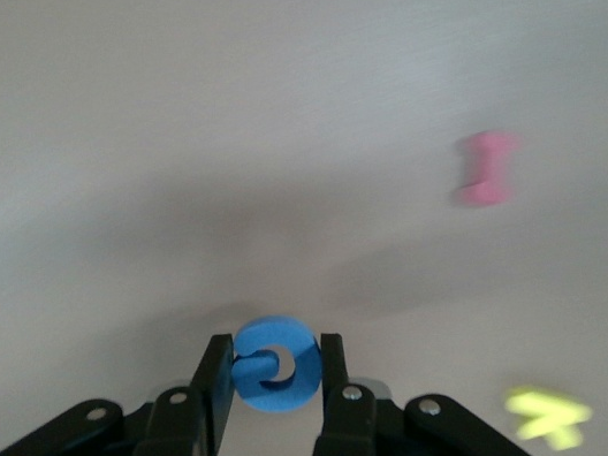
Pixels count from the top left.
the yellow letter located at (547, 417) or the blue round letter located at (276, 363) in front = blue round letter
the yellow letter located at (547, 417)_width (inches) = 0.9
camera-to-pink-red letter located at (486, 171) distance (inches) = 8.0
